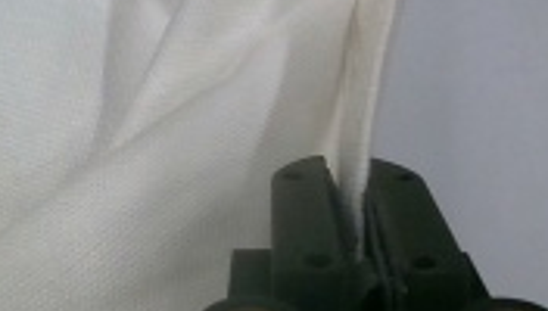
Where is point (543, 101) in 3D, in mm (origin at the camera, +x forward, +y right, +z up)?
(220, 88, 18)

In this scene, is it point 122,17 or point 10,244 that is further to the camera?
point 122,17

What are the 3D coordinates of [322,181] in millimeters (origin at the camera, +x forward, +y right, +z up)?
(108, 8, -4)

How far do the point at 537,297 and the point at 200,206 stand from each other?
116 mm

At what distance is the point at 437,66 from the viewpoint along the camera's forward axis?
21.6 centimetres

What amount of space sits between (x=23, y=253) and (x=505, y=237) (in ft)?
0.469

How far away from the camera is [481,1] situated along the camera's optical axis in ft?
0.758

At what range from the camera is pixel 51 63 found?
0.135m

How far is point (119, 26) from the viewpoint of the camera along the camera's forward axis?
0.442 feet

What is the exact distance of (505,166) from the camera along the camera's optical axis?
206mm

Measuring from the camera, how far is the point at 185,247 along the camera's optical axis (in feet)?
0.380

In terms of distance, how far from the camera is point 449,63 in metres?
0.218

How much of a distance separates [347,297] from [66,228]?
1.72 inches

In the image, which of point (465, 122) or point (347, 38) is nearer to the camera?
point (347, 38)

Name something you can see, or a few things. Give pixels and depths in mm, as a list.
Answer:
- white cloth [4, 188]: 126 mm

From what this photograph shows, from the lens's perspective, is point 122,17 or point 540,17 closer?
point 122,17

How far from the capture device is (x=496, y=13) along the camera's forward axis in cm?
23.1

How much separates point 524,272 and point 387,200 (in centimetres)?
11.3
